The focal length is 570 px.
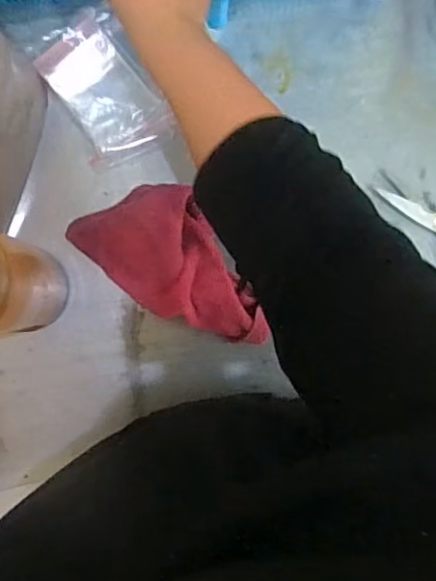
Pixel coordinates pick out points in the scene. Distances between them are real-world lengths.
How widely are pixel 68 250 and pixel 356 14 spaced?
0.371 meters

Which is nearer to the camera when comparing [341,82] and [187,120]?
[187,120]

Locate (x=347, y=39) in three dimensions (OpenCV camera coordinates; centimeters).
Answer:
(12.8, -24.9, 58.4)

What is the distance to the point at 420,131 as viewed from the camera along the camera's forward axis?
579 mm

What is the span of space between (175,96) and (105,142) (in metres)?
0.150

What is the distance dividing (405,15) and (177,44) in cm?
29.7

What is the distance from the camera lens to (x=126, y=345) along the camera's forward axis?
1.832ft

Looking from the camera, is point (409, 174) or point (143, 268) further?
point (409, 174)

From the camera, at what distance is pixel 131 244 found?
0.521 meters

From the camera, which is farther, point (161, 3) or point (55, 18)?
point (55, 18)

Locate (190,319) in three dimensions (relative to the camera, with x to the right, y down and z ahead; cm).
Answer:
(-2.7, 2.8, 54.6)

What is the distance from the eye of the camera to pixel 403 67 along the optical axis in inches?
22.93

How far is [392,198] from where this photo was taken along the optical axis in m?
0.575

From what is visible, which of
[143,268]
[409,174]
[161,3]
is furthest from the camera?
[409,174]

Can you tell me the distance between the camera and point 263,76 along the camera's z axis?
22.84 inches

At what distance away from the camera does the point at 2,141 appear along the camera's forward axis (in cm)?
49.9

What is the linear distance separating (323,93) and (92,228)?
10.29 inches

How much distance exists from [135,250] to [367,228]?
0.222 meters

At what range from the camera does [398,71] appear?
58.1cm

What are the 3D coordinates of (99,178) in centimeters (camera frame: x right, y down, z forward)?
(-11.6, -10.9, 55.8)

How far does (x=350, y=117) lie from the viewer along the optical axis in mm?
569

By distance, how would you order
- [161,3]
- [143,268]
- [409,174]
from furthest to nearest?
[409,174], [143,268], [161,3]

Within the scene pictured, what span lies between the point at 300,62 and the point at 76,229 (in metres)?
0.275
